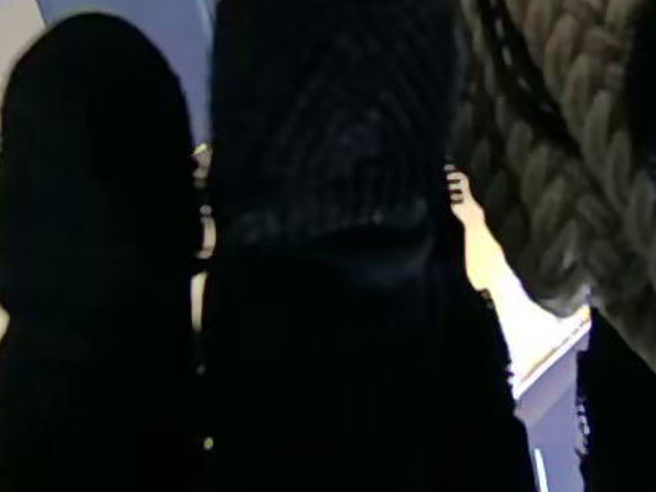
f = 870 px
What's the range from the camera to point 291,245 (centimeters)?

Roughly 7.5 centimeters.

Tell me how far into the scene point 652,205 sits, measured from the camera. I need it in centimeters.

The depth is 9.1 centimeters.

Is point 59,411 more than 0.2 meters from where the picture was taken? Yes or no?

no

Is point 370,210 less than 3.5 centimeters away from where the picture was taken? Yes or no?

no

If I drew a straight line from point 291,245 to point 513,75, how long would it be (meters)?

Straight line: 0.042 meters.

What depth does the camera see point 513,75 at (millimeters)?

It's 101 millimeters away.

